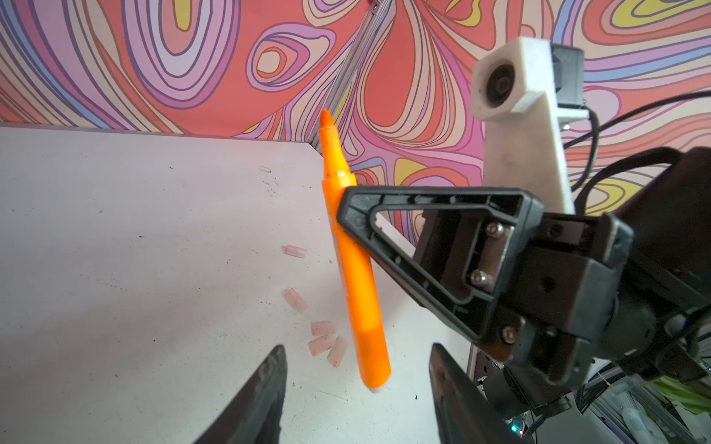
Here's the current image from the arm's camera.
range to the slim neon orange marker pen @ (354, 258) from gripper tips: 0.037 metres
